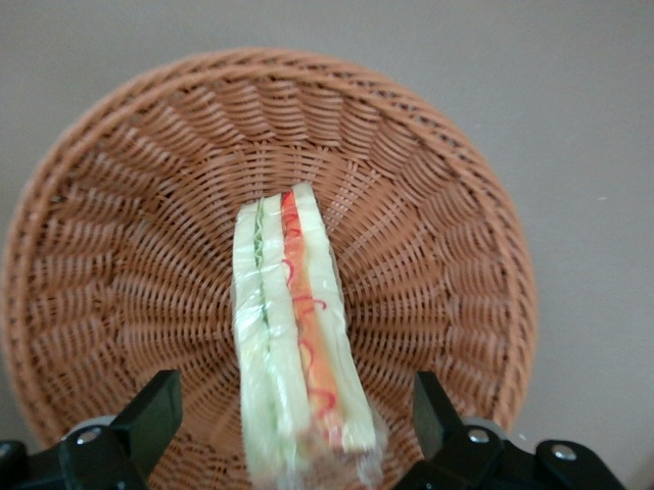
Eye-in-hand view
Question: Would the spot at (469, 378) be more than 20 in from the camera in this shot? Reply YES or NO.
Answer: NO.

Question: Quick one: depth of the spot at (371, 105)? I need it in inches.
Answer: Around 8.5 in.

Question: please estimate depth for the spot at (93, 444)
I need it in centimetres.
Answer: Around 9.4 cm.

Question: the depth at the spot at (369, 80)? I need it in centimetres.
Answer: Around 20.8 cm.

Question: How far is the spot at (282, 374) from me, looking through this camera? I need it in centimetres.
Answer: Around 15.6 cm.

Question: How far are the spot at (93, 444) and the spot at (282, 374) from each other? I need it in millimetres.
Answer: Around 72 mm.

